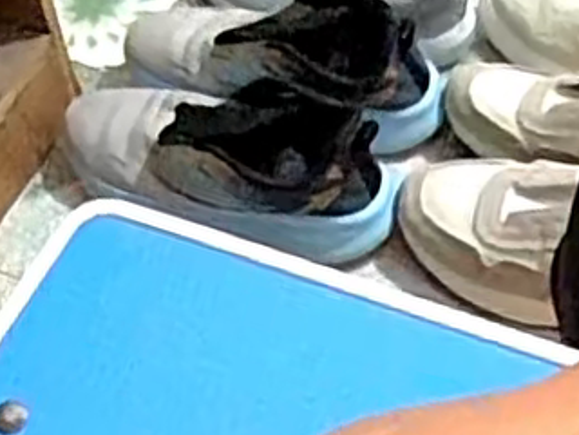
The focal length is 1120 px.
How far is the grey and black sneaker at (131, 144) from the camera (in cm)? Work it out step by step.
Edge pixels: (64, 120), (393, 220)
Physical span across the line of sight ≈ 27.9 cm
Apparent span = √((393 − 64)² + (220 − 120)²) = 344 px
Depth = focal length × physical span ÷ apparent span = 1120 × 27.9 ÷ 344 = 90.8 cm
